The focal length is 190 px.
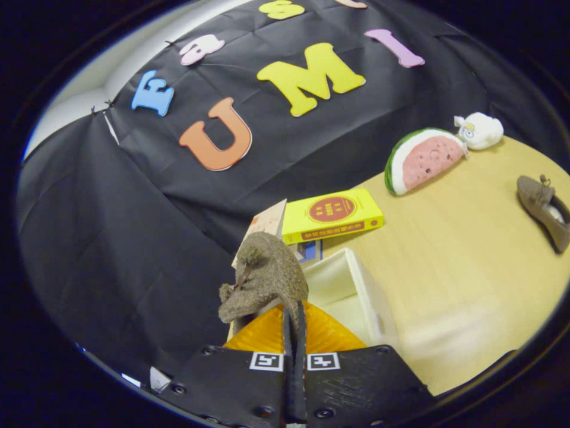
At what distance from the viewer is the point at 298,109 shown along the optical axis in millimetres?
659

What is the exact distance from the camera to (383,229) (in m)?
0.45

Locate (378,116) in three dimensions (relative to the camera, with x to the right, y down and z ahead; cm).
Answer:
(37.6, -46.9, 62.6)

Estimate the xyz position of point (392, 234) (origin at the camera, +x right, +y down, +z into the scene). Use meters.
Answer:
(0.262, 0.058, 0.416)

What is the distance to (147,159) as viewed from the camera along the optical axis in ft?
2.65

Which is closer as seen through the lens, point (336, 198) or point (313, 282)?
point (313, 282)

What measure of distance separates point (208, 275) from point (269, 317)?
3.030 feet

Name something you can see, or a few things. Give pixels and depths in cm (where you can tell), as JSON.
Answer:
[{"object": "small white plush", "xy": [480, 131]}, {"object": "yellow book", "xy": [332, 215], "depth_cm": 49.5}, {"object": "brown shoe", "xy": [263, 279]}, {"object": "watermelon-slice plush", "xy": [424, 160], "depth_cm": 41.2}, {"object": "pale wooden tabletop", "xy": [450, 261], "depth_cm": 25.0}, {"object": "white open box", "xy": [353, 292]}]

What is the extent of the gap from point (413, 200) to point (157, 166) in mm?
1158

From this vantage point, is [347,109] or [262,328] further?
[347,109]

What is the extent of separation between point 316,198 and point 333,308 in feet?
1.27

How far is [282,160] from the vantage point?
0.79 metres

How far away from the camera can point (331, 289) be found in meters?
0.30

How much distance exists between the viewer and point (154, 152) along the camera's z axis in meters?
0.80

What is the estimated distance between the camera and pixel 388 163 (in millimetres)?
497

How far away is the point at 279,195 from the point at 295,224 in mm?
396

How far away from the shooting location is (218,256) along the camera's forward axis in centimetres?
99.1

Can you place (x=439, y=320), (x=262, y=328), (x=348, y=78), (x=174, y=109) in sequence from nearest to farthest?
(x=262, y=328), (x=439, y=320), (x=348, y=78), (x=174, y=109)
